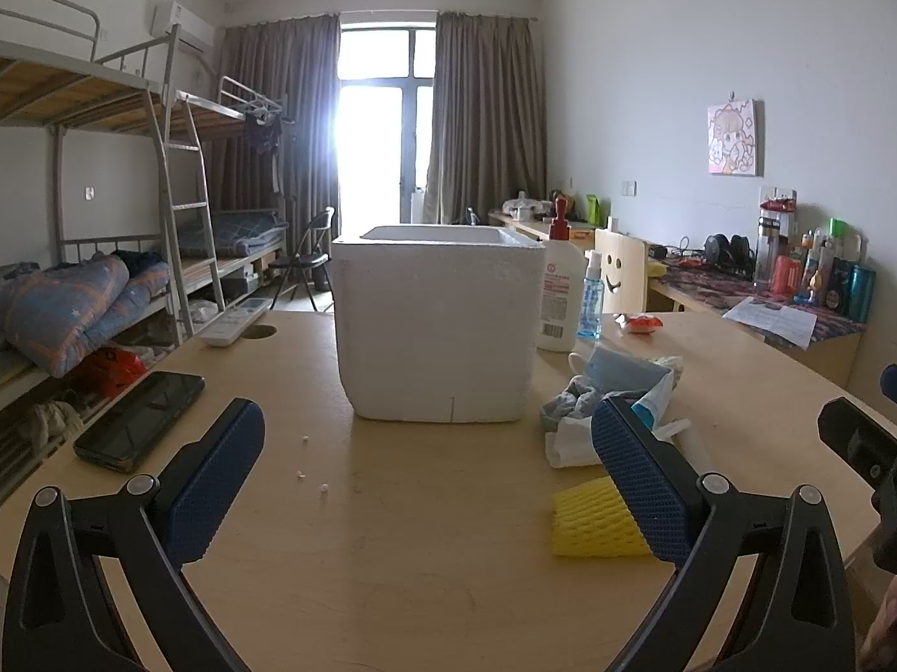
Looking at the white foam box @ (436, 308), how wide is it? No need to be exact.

16 cm

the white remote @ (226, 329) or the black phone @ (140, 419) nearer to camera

the black phone

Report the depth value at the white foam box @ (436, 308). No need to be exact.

31 cm

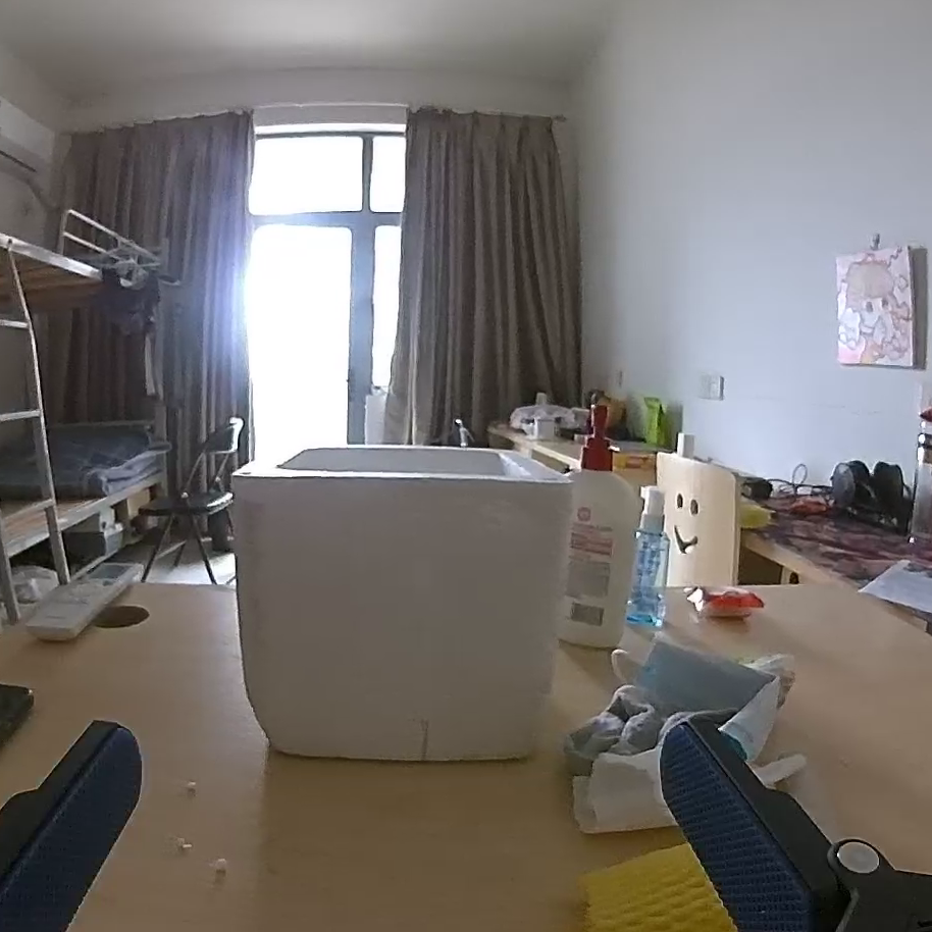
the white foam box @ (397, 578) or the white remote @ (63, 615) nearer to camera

the white foam box

